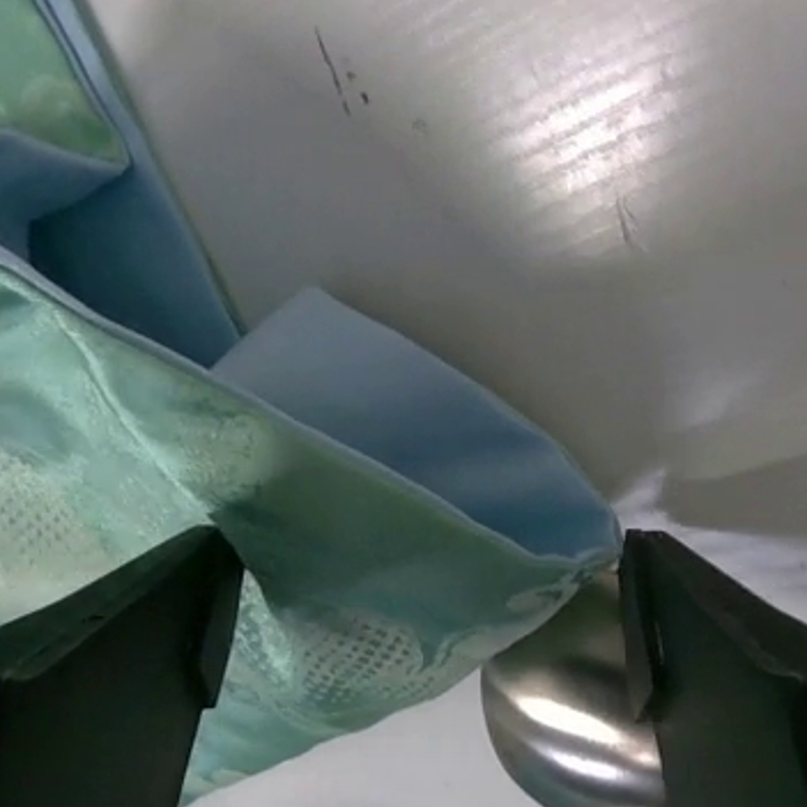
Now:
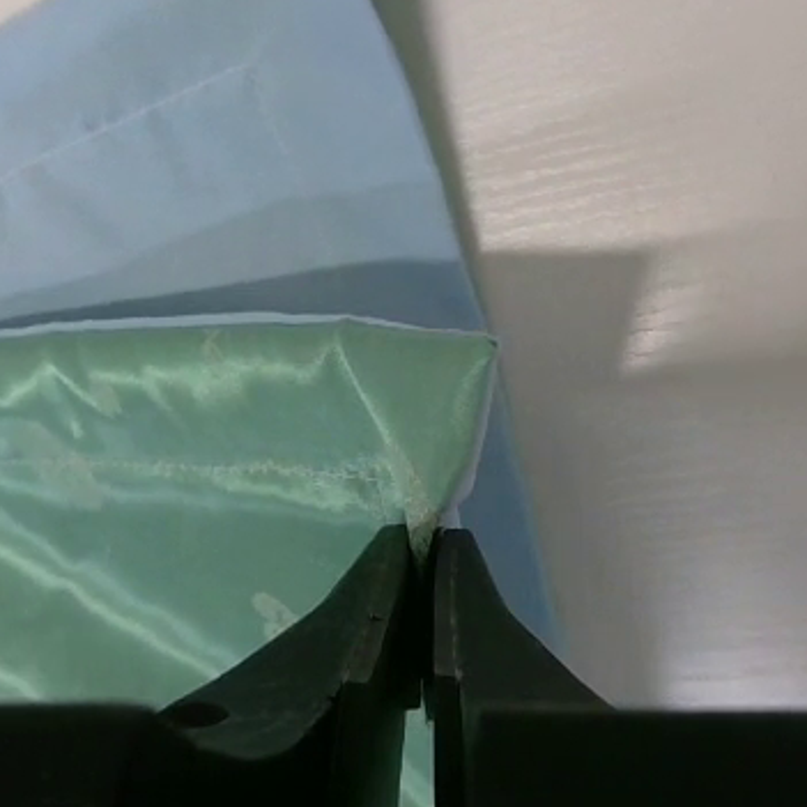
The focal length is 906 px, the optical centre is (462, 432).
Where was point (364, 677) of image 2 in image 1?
on the gripper
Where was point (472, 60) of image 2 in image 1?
out of view
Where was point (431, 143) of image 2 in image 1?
out of view
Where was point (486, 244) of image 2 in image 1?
out of view
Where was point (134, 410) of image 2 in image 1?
out of view
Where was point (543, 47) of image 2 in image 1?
out of view
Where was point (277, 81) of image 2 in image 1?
out of view
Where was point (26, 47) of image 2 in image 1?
out of view
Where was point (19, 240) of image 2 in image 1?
out of view
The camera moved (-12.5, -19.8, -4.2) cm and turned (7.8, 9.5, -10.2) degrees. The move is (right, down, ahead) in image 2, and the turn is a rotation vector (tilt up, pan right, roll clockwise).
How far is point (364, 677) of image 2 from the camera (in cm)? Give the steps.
In image 1: it moves with the camera, so can't triangulate
Depth: about 8.5 cm
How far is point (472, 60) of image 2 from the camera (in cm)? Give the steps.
In image 1: out of view, so can't triangulate
Depth: about 17.0 cm
